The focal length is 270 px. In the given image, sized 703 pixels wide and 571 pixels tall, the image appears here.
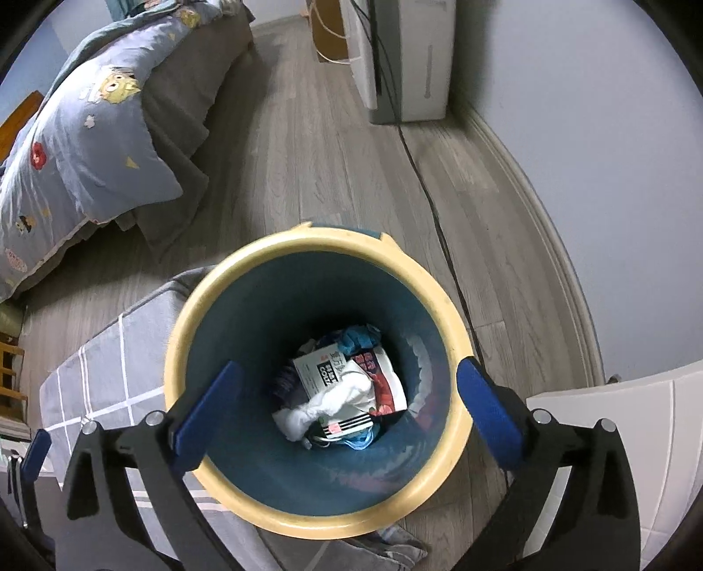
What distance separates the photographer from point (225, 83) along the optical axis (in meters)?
0.998

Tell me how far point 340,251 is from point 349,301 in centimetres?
9.8

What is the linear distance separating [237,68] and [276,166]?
1.134m

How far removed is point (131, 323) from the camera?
0.848ft

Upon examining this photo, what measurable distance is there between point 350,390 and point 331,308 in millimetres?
107

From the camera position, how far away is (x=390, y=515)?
0.138m

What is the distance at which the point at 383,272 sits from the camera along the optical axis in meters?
0.225

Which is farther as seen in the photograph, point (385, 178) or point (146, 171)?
point (385, 178)

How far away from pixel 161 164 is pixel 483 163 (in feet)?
2.410

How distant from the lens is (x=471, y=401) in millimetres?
91

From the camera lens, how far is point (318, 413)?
32.8 cm

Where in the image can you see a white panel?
(652, 433)

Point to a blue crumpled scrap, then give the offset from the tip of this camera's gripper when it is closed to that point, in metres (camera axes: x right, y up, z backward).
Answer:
(360, 336), offset (0.016, -0.028, -0.218)

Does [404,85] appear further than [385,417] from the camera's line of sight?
Yes

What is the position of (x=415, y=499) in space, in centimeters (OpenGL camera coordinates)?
(4.7, -14.8, -14.0)

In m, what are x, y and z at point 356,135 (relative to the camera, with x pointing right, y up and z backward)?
(0.024, 0.418, -0.663)

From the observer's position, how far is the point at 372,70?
1.683 feet

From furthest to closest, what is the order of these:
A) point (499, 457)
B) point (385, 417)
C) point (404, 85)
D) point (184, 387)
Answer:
1. point (404, 85)
2. point (385, 417)
3. point (184, 387)
4. point (499, 457)

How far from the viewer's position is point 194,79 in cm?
57.2

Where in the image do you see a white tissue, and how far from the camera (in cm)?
(334, 400), 32.3 cm
